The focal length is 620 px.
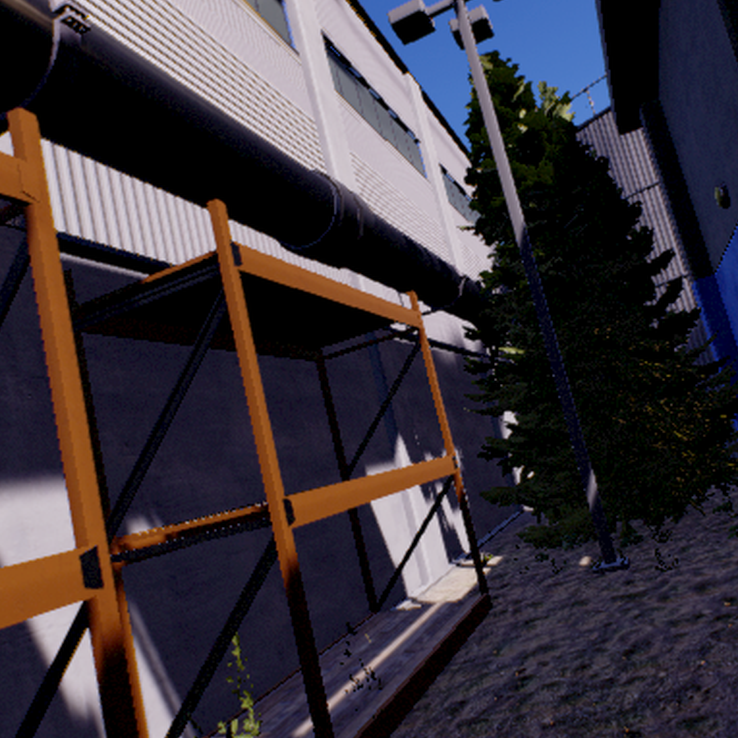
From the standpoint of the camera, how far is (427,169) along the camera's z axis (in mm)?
20449

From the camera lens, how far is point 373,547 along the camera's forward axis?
1020cm

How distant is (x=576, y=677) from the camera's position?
5.55m

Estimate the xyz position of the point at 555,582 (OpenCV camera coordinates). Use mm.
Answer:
(2891, 3266, 9187)

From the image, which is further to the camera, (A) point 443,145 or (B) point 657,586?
(A) point 443,145

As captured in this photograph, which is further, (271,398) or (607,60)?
(607,60)

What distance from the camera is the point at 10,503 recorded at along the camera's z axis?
501 centimetres

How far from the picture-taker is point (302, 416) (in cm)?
938

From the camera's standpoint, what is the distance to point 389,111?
60.6 ft

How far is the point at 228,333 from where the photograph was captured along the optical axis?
8.05 meters

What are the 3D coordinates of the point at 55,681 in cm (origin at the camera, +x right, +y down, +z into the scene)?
(-165, 167, 352)

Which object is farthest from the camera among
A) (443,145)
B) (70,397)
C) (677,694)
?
(443,145)

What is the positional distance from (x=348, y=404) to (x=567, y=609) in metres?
4.91

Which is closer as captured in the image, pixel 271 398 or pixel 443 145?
pixel 271 398

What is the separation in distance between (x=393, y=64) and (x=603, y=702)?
1988 centimetres

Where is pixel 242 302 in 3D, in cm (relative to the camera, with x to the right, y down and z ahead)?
(-102, -56, 532)

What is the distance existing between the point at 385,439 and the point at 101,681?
856 cm

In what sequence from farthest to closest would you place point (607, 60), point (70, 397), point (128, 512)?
point (607, 60) > point (128, 512) > point (70, 397)

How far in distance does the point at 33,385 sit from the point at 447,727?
14.9 ft

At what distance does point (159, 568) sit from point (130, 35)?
657cm

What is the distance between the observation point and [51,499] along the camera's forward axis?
17.4ft

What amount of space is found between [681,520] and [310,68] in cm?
1176

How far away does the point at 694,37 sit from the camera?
9.83 meters
